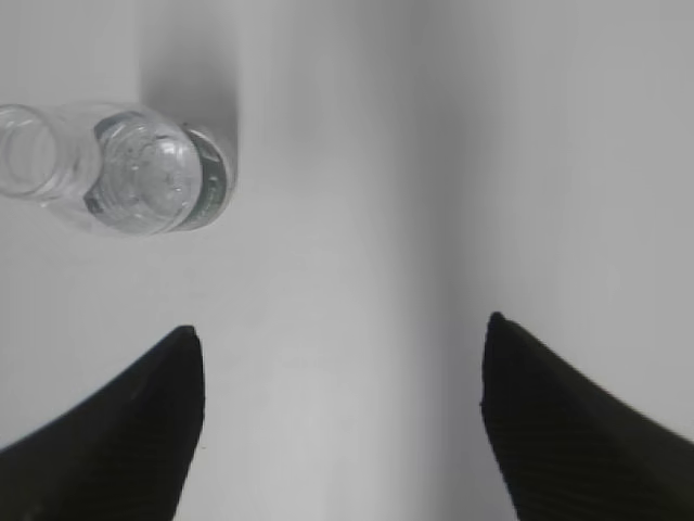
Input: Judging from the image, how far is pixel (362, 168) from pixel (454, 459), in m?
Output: 0.200m
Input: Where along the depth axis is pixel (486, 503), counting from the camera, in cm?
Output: 35.5cm
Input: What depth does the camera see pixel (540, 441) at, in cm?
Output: 9.2cm
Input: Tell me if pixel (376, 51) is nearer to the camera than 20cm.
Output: no
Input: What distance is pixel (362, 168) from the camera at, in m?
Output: 0.340m
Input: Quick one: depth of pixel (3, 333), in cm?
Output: 34.2cm
